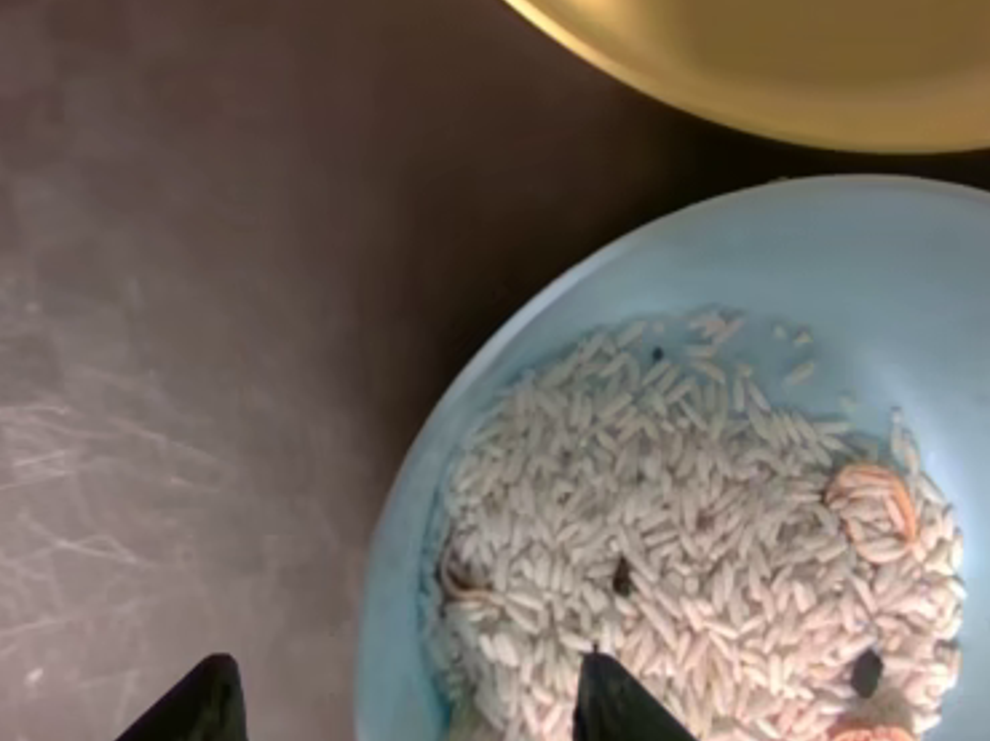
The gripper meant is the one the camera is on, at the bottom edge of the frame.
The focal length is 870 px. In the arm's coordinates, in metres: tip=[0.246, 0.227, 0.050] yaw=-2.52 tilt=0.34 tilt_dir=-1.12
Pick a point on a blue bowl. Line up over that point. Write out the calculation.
Blue bowl: at (985, 322)
Spot straight below the gripper: (384, 619)
Error right in the image ≈ 0.088 m
Error up in the image ≈ 0.045 m
Image right, in the arm's axes = (cos(yaw), sin(yaw)) = (cos(-2.52), sin(-2.52)) = (-0.813, -0.582)
Image up, in the arm's axes = (-sin(yaw), cos(yaw)) = (0.582, -0.813)
Move = error right * image right + error up * image up = 0.088 * (-0.813, -0.582) + 0.045 * (0.582, -0.813) = (-0.045, -0.088) m
Goal = tip + move = (0.246, 0.227) + (-0.045, -0.088) = (0.201, 0.139) m
Length of the move = sqrt((-0.045)^2 + (-0.088)^2) = 0.099 m
Lined up to begin with (within 0.02 m)? 0.099 >= 0.02, so no
